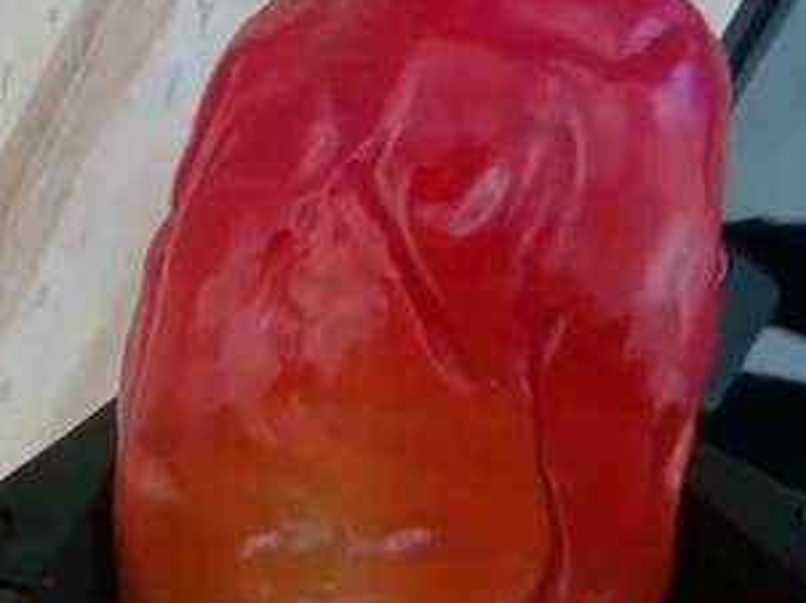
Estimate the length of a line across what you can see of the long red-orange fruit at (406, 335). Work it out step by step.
True size ≈ 5.1 cm
Opposite edges: (131, 324), (715, 348)
Apparent size = sqrt((715 - 131)^2 + (348 - 324)^2) = 584 px
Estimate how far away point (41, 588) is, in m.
0.062
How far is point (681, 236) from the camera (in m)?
0.072
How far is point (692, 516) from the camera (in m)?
0.075
